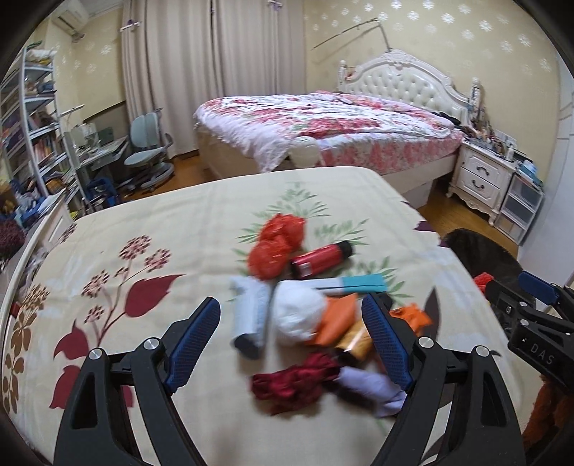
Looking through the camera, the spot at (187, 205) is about 34.9 cm away.
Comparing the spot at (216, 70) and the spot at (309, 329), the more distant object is the spot at (216, 70).
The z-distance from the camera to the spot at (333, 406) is 12.7 cm.
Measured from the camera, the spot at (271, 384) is 12.8 cm away.
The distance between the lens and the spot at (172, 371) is 6.0 cm.
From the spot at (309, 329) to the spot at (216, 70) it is 301.5 cm.
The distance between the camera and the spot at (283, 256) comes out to 20.4 cm.
